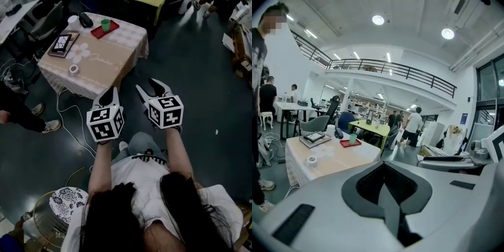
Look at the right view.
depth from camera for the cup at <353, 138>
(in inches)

25.8 inches

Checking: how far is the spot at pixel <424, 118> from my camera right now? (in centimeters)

511.7 centimeters

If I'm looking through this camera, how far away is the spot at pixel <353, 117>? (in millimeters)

1709 millimeters

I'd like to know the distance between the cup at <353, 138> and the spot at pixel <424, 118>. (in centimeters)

591.8 centimeters

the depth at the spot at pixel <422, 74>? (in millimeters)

2799 millimeters

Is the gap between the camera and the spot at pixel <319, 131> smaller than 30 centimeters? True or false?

false

